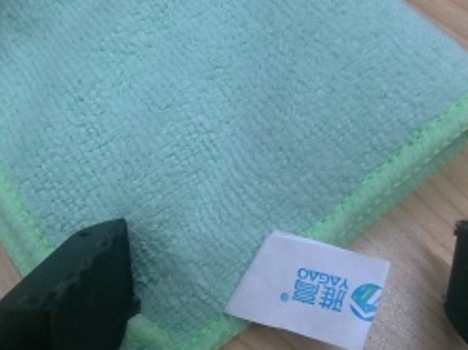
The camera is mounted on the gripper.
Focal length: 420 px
**Whats the length of the small white tag at pixel <309, 288>
(Unit: millimetres) Just the number.**
29

**With the gripper opened to 40 mm, will the small white tag at pixel <309, 288> fit between the fingers? Return a boolean.**
True

**How far off is the small white tag at pixel <309, 288> from whoever took this picture (millimetres)? Just the number.**
93

**At what distance from the camera does the cloth at pixel <223, 116> appear (millimetres)? Just the number.**
99

